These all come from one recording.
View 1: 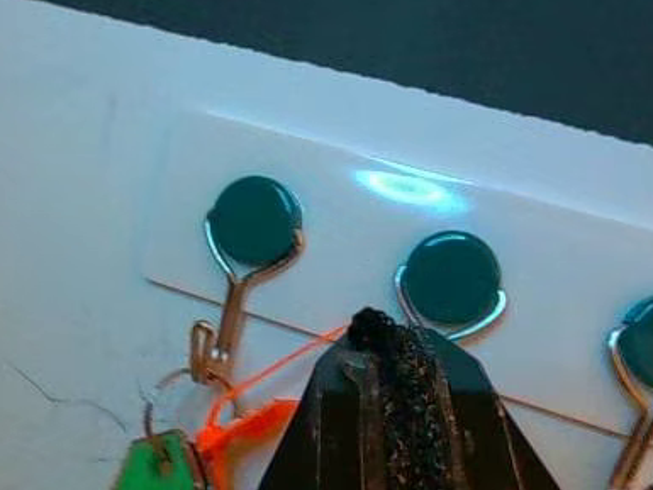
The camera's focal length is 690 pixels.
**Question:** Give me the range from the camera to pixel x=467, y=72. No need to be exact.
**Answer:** 15 cm

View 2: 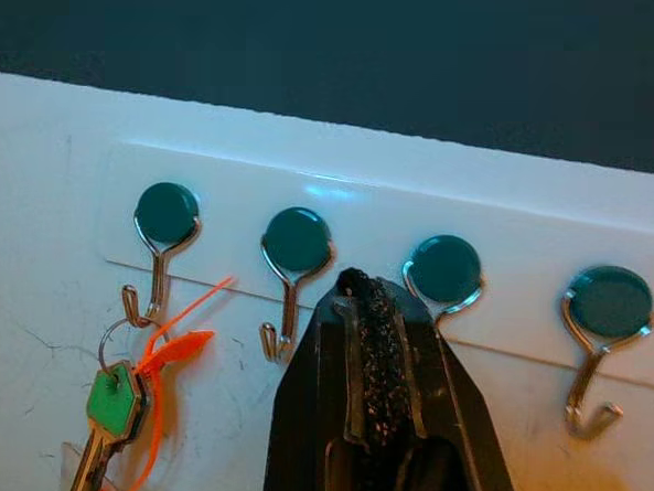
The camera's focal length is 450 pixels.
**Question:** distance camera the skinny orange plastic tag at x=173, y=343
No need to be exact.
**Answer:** 14 cm

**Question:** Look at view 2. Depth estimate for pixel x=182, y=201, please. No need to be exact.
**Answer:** 14 cm

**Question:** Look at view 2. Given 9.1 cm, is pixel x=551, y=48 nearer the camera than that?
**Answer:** Nope

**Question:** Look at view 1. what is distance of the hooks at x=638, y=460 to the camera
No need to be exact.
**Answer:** 13 cm

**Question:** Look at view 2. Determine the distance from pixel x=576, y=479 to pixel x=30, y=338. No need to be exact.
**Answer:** 18 cm

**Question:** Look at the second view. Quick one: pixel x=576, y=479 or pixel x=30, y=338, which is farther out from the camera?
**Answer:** Pixel x=30, y=338

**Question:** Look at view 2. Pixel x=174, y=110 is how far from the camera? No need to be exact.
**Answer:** 15 cm

